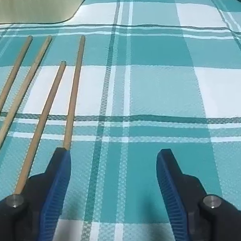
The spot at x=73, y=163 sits 0.19 m from the camera.
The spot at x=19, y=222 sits 0.07 m from the camera.
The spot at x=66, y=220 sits 0.16 m from the camera.
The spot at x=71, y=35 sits 0.31 m from the camera.
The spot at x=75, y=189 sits 0.18 m from the camera.
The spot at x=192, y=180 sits 0.10 m from the camera.
